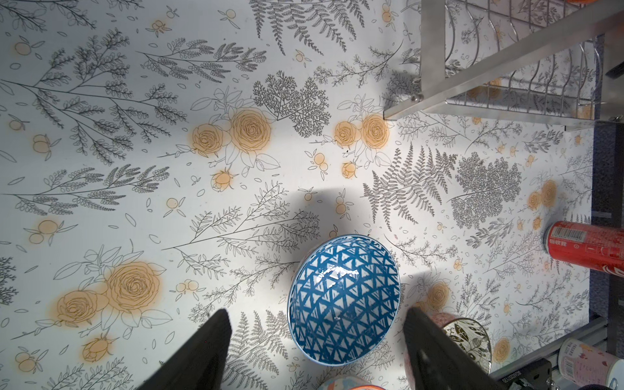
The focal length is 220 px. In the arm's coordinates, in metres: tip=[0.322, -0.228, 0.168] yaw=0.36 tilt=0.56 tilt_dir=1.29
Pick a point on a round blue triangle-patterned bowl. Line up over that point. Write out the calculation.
Round blue triangle-patterned bowl: at (345, 290)
Where the gripper would land: (266, 240)
Error right in the image ≈ 0.088 m
Error up in the image ≈ -0.060 m
Image right, in the arm's axes = (cos(yaw), sin(yaw)) = (cos(0.36), sin(0.36)) = (0.936, 0.352)
Image up, in the arm's axes = (-sin(yaw), cos(yaw)) = (-0.352, 0.936)
Move = error right · image right + error up · image up = 0.088 · (0.936, 0.352) + (-0.060) · (-0.352, 0.936) = (0.103, -0.025) m
New position = tip + move = (0.322, -0.228) + (0.103, -0.025) = (0.425, -0.253) m
Distance to move = √(0.103² + (-0.025)²) = 0.106 m
Lined up before the move (within 0.02 m)? 0.106 ≥ 0.02, so no
